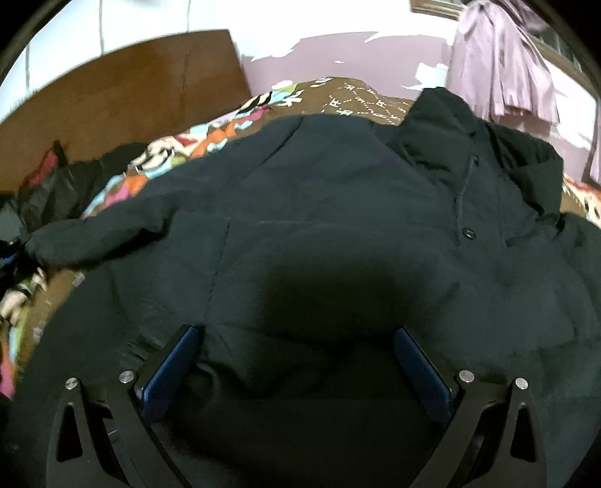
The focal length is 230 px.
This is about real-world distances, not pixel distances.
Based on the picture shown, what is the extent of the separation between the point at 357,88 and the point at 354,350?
71.0 cm

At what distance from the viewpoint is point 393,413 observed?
0.070m

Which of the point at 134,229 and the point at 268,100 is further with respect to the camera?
the point at 268,100

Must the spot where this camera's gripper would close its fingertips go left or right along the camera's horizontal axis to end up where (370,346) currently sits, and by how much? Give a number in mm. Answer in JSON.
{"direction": "right", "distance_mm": 34}

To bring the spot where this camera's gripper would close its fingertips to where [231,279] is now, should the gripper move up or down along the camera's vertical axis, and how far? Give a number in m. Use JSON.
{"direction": "up", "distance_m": 0.028}

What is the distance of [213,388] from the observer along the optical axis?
8.5 cm

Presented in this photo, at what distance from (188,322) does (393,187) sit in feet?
0.535

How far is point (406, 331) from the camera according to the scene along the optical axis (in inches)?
3.67

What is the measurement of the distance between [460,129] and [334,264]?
21.2 cm

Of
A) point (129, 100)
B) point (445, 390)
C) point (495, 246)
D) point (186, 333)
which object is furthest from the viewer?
point (129, 100)

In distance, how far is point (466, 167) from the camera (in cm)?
17.4

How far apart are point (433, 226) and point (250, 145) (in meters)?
0.179

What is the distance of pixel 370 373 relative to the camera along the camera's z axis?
9.0 centimetres

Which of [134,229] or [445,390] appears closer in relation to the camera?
[445,390]

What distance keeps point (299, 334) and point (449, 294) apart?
8.2 cm

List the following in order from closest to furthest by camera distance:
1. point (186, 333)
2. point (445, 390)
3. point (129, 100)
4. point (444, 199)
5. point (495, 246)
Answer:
point (445, 390), point (186, 333), point (495, 246), point (444, 199), point (129, 100)

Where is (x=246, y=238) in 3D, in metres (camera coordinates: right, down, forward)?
(-0.028, -0.013, 0.125)

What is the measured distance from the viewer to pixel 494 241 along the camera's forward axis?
13.1 cm

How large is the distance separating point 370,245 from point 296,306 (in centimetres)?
4.8

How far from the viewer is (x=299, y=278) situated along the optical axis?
11.0cm

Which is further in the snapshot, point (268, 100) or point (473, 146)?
point (268, 100)

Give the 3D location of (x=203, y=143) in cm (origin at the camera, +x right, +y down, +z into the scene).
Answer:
(-24.2, -30.5, 50.6)

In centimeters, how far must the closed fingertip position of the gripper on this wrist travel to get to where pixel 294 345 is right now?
2.9

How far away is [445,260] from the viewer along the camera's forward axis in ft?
0.373

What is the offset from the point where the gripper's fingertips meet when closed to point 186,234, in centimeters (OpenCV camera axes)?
(-7.1, -5.4, 0.5)

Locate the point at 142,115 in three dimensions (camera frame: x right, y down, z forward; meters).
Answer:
(-0.578, -0.552, 0.592)

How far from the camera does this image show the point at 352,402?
7.9 cm
